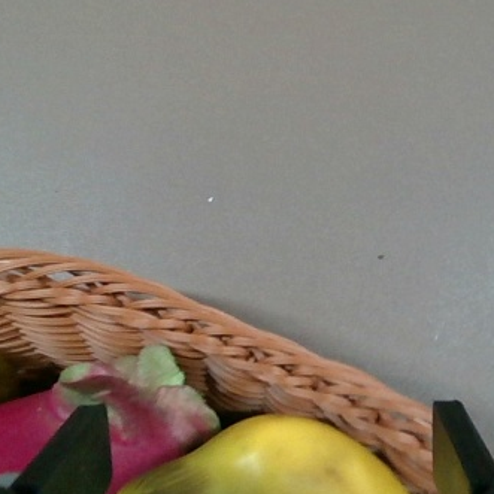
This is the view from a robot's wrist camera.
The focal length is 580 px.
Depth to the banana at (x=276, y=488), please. 6.6 in
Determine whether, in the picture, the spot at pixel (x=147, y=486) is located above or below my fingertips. below
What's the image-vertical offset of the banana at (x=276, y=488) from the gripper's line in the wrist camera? 0.9 in down
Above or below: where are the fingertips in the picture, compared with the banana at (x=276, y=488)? above
